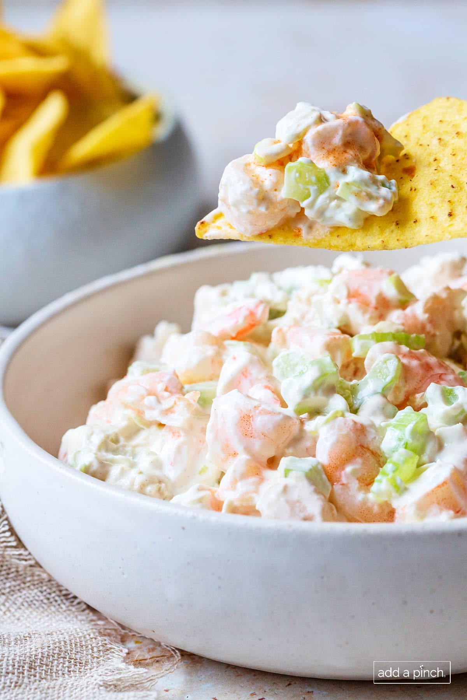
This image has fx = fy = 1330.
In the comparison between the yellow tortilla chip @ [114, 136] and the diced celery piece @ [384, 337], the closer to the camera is the diced celery piece.
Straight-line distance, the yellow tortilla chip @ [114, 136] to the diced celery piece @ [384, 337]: 8.3 inches.
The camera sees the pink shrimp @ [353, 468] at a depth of 12.1 inches.
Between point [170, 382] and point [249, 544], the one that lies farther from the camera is point [170, 382].
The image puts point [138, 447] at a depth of 13.5 inches.
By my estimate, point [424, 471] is 11.9 inches from the camera.
